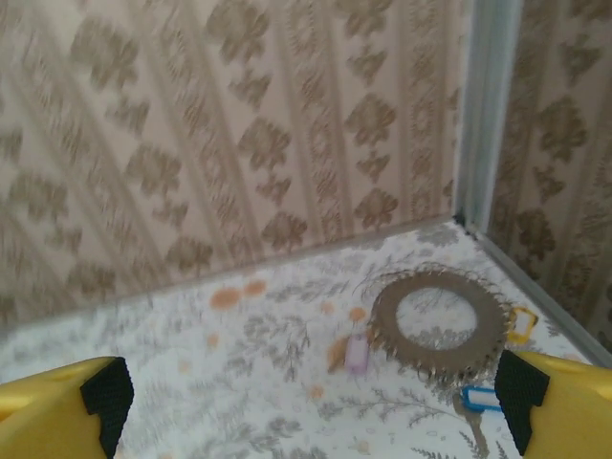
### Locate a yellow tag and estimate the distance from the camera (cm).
x=517, y=325, 39 centimetres

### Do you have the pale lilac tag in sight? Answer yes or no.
Yes.

